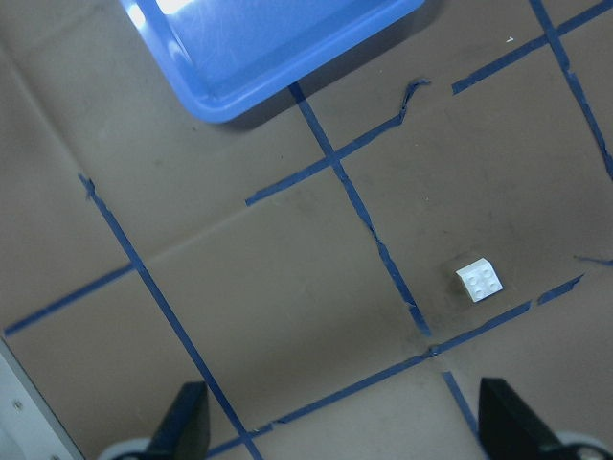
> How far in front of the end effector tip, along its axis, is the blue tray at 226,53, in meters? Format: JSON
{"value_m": 0.305}
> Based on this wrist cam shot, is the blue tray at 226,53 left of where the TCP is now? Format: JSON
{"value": true}
